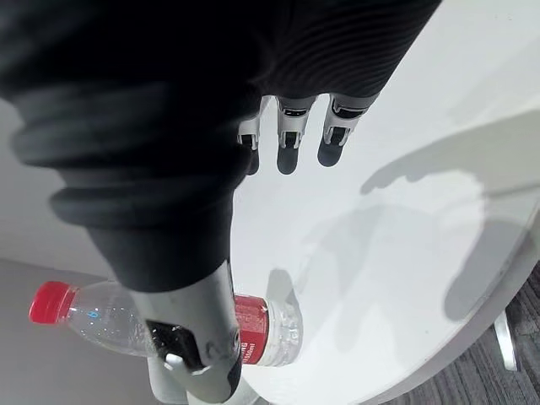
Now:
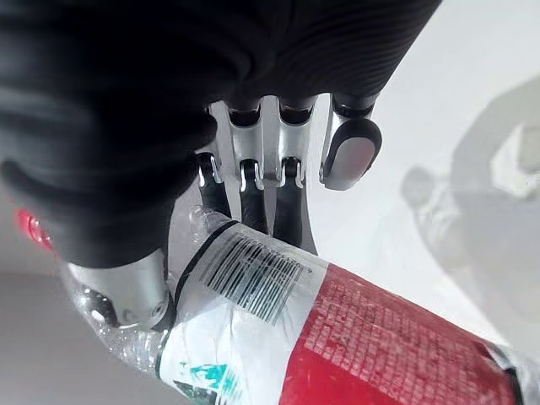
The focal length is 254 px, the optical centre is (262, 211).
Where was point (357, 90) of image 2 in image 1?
on the gripper
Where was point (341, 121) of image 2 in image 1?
on the gripper
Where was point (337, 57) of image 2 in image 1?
on the gripper
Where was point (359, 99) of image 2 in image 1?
on the gripper
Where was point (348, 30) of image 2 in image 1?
on the gripper
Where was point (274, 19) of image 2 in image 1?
on the gripper
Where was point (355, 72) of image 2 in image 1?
on the gripper
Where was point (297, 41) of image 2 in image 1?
on the gripper
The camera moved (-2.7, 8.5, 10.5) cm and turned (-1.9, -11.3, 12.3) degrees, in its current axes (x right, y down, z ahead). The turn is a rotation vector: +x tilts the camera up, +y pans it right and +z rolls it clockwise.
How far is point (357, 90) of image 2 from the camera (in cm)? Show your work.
Same point in image 1: it moves with the camera, so can't triangulate
Estimated depth ≈ 7.4 cm
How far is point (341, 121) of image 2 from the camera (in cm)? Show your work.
Same point in image 1: it moves with the camera, so can't triangulate
Estimated depth ≈ 9.2 cm
